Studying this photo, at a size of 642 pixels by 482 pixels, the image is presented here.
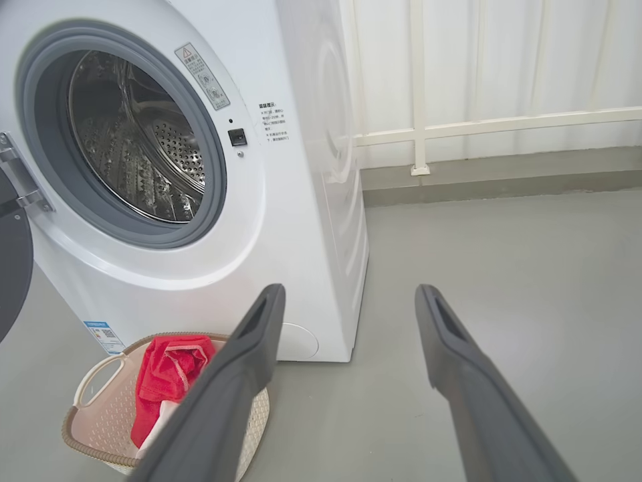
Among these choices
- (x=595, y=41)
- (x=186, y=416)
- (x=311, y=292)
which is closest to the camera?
(x=186, y=416)

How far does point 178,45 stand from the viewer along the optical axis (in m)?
0.438

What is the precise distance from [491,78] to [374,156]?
532 millimetres

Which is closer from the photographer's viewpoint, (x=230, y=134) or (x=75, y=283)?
(x=230, y=134)

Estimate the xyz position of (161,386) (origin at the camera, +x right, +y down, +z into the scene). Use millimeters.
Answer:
(-273, 248, 548)

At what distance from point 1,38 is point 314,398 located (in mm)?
753

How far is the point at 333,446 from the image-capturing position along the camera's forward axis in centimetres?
53.4

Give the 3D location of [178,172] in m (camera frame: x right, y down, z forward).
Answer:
(-0.344, -0.164, 0.820)

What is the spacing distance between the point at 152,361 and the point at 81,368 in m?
0.442

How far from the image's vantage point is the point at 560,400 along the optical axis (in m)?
0.518

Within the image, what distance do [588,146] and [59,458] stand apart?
77.21 inches

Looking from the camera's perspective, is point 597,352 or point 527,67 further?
point 527,67

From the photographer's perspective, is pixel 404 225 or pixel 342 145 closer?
pixel 342 145

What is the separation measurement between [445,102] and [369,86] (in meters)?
0.309

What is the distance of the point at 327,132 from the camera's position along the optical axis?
0.570 metres

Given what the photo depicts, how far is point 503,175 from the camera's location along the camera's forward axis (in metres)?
1.231

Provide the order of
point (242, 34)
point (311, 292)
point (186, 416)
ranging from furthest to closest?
1. point (311, 292)
2. point (242, 34)
3. point (186, 416)

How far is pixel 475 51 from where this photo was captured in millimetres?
1213

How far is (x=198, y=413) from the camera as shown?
0.063 m

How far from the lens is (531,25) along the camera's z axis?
1141mm

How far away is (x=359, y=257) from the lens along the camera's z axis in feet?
2.727

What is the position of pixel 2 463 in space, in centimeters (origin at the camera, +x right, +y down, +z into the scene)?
(-65.7, 45.5, 62.9)

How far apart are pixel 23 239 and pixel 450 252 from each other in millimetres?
1002
